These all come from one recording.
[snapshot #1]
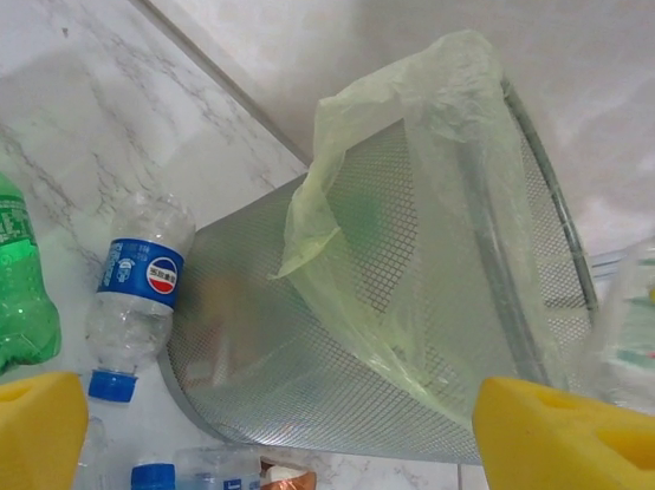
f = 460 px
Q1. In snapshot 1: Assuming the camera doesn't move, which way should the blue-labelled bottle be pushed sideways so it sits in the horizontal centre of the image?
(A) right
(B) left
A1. A

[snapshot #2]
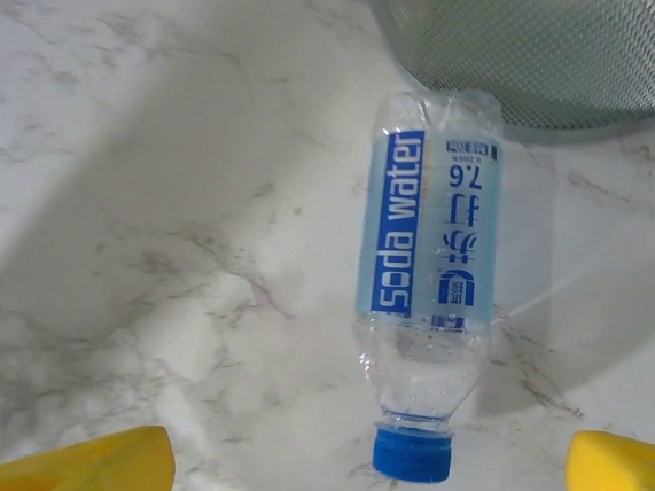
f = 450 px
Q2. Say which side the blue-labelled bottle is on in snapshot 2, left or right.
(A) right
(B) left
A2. A

